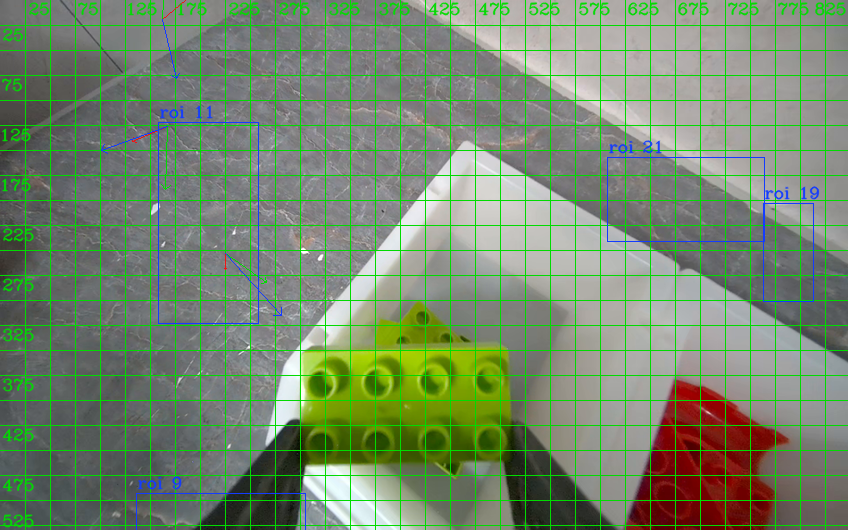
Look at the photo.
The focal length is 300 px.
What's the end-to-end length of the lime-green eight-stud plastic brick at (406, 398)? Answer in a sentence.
I'd guess 2.1 inches.

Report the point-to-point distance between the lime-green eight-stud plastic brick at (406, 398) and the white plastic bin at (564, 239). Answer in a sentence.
I'd say 5.0 inches.

